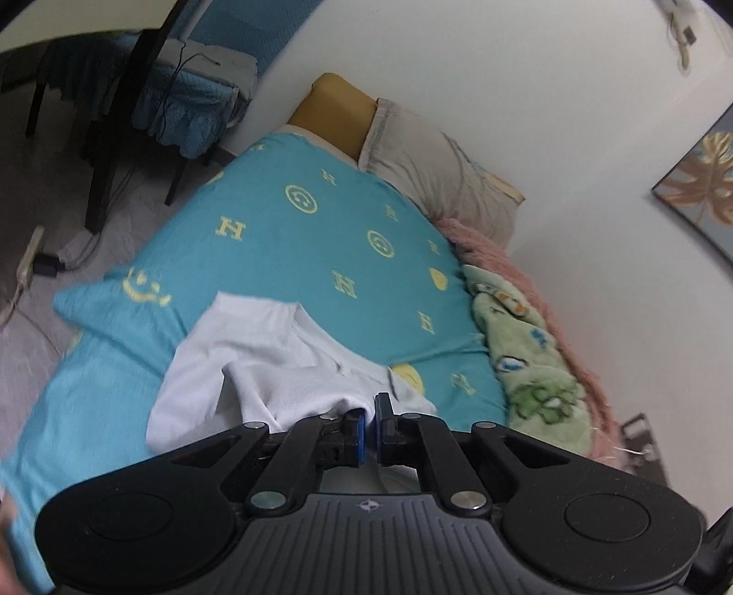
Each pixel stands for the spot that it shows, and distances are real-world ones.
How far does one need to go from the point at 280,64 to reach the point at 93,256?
0.904m

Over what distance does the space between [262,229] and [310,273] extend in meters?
0.106

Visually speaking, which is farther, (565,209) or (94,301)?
(565,209)

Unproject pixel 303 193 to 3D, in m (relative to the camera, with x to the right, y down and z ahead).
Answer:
(-0.136, -0.256, 0.649)

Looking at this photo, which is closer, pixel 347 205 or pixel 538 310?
pixel 347 205

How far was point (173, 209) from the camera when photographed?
922mm

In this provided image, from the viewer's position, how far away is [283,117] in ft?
3.554

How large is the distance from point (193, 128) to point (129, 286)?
0.693 meters

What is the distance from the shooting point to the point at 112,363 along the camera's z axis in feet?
0.808

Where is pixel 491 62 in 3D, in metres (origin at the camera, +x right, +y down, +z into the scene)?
(0.439, -0.932, 0.916)

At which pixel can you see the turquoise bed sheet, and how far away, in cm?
(321, 238), 59.3 cm

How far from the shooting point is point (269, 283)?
1.446 feet

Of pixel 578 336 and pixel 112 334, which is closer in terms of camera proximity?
pixel 112 334

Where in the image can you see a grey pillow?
(440, 170)

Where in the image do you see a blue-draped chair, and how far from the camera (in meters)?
[193,105], 0.690 meters

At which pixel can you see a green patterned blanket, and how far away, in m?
[532,362], 0.766 m

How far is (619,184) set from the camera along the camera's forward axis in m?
1.070

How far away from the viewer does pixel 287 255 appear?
0.501 meters

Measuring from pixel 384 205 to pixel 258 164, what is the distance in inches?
15.00

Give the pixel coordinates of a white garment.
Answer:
[257, 362]

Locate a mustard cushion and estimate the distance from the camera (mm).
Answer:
(330, 110), 937 mm

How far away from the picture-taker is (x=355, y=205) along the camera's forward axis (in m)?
0.775

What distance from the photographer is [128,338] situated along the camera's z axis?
268 mm
